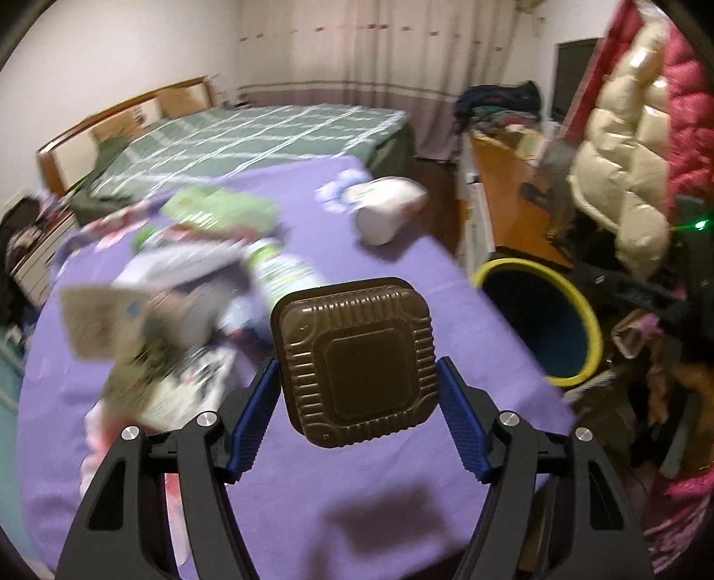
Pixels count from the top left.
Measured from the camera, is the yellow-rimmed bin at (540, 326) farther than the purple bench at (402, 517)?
yes
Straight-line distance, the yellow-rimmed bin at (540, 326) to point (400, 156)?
It's about 152.4 cm.
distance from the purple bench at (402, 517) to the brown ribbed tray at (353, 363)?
It comes to 13.9 cm.
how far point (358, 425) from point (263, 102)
359.3 cm or so.
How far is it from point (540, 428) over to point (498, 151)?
approx 170.3 cm
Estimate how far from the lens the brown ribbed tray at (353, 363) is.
Estimated at 9.7 cm.
